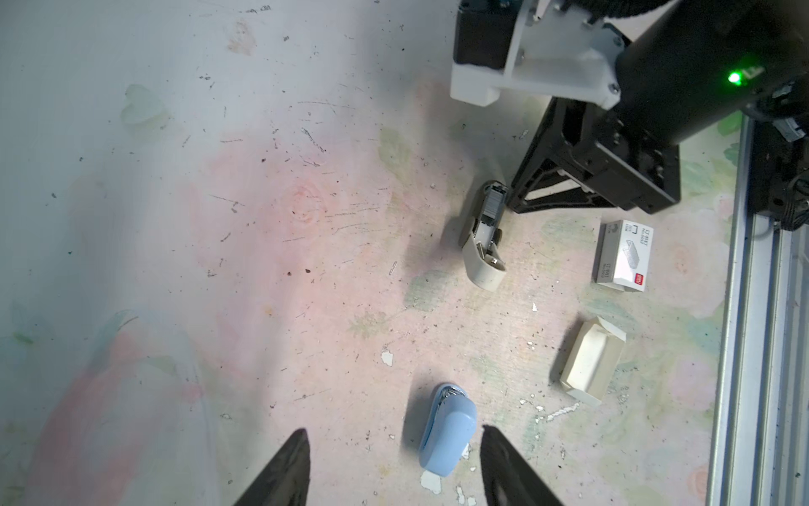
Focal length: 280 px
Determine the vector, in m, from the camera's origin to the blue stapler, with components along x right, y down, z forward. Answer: (0.041, 0.102, 0.205)
